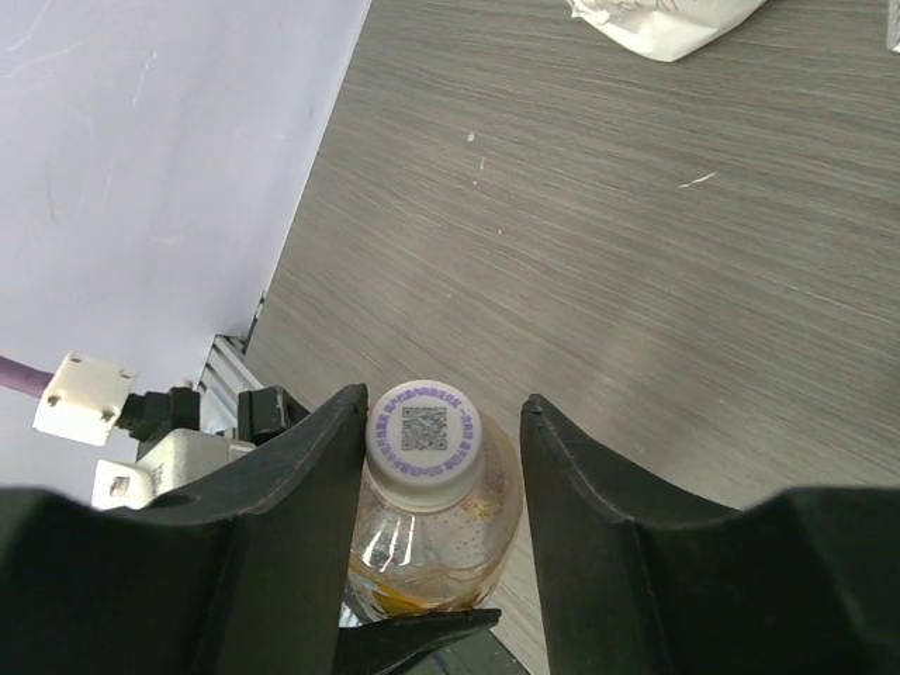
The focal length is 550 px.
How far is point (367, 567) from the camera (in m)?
0.156
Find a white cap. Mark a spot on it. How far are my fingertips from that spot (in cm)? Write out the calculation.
Where the fingertips would meet: pixel (441, 403), depth ≈ 14.9 cm
White cap: pixel (423, 429), depth ≈ 13.7 cm
Forward = object depth − fingertip depth = 13.7 − 14.9 = -1.2 cm
Right of the fingertips ≈ -0.4 cm
Down from the fingertips ≈ 0.5 cm
Straight-line distance = √(forward² + right² + down²) = √((-1.2)² + (-0.4)² + 0.5²) = 1.4 cm
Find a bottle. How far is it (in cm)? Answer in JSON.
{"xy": [439, 512], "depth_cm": 14.2}
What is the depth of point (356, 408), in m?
0.133
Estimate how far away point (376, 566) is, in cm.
15.6
